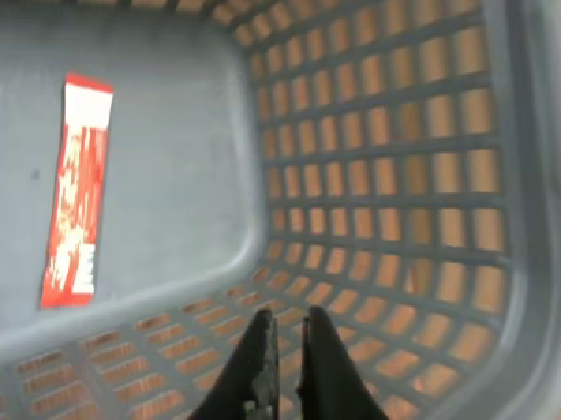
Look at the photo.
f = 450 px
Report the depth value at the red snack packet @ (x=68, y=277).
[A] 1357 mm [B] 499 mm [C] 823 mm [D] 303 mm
D

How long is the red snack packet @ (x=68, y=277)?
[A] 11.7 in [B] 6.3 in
B

